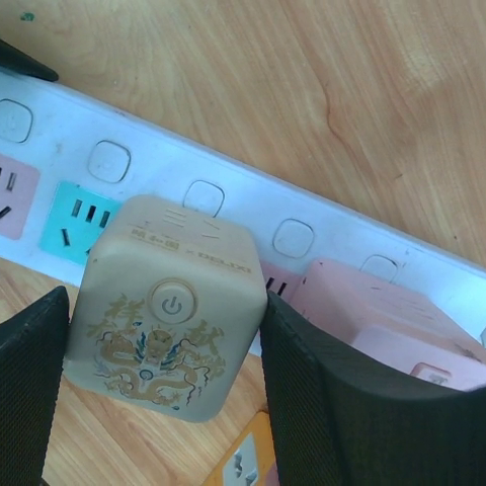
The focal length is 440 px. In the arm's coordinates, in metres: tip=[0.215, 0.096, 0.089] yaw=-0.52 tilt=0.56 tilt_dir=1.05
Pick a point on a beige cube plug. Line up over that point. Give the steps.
Beige cube plug: at (171, 294)
Going straight down, the gripper lands at: (163, 297)
Gap right in the picture ≈ 0.003 m
Gap up in the picture ≈ 0.011 m
Picture right, in the arm's axes = (cos(yaw), sin(yaw)) = (cos(-0.52), sin(-0.52)) = (0.868, -0.497)
Picture up, in the arm's axes = (-sin(yaw), cos(yaw)) = (0.497, 0.868)
Move = gap right * picture right + gap up * picture up = 0.003 * (0.868, -0.497) + 0.011 * (0.497, 0.868) = (0.008, 0.008) m
New position = tip + move = (0.215, 0.096) + (0.008, 0.008) = (0.223, 0.104) m
Distance to move = sqrt(0.008^2 + 0.008^2) = 0.011 m
Lined up already (within 0.02 m)? 0.011 < 0.02, so yes
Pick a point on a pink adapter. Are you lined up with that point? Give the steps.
Pink adapter: at (372, 313)
Going straight down, the gripper lands at: (163, 297)
Gap right in the picture ≈ 0.068 m
Gap up in the picture ≈ -0.002 m
Picture right, in the arm's axes = (cos(yaw), sin(yaw)) = (cos(-0.52), sin(-0.52)) = (0.868, -0.497)
Picture up, in the arm's axes = (-sin(yaw), cos(yaw)) = (0.497, 0.868)
Move = gap right * picture right + gap up * picture up = 0.068 * (0.868, -0.497) + (-0.002) * (0.497, 0.868) = (0.058, -0.036) m
New position = tip + move = (0.215, 0.096) + (0.058, -0.036) = (0.273, 0.060) m
Distance to move = sqrt(0.058^2 + (-0.036)^2) = 0.068 m
Lined up (within 0.02 m)? 0.068 >= 0.02, so no
